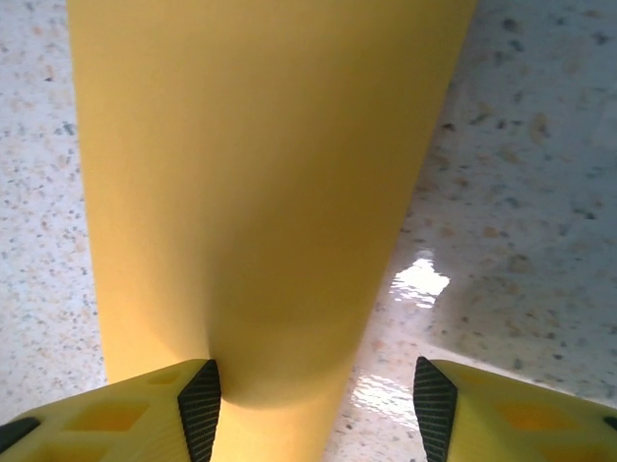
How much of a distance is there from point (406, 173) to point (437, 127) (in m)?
0.012

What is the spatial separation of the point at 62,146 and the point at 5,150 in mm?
37

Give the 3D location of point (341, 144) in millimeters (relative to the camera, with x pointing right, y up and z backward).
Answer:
(7, 19, -86)

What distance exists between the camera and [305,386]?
0.117 m

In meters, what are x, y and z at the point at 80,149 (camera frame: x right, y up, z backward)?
(-0.075, 0.027, -0.126)

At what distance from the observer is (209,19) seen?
86 mm

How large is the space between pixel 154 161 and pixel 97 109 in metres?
0.025

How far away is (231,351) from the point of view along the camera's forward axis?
0.379ft

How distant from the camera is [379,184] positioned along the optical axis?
88 mm

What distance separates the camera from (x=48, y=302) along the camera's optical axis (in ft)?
0.605

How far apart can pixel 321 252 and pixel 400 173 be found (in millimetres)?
28

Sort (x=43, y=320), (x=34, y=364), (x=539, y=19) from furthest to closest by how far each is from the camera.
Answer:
(x=34, y=364), (x=43, y=320), (x=539, y=19)

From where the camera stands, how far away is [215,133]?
0.313 feet

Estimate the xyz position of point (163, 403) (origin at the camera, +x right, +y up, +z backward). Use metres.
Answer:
(-0.025, -0.030, -0.066)

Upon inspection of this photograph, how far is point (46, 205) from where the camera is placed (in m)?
0.155

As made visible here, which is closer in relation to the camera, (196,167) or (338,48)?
(338,48)

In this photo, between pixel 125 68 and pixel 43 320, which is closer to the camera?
pixel 125 68

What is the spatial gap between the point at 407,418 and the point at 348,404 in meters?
0.019

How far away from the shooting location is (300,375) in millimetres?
115

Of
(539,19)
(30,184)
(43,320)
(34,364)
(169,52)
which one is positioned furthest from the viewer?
(34,364)

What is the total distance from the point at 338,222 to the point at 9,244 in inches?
6.72

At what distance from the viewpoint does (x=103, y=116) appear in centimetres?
11.1
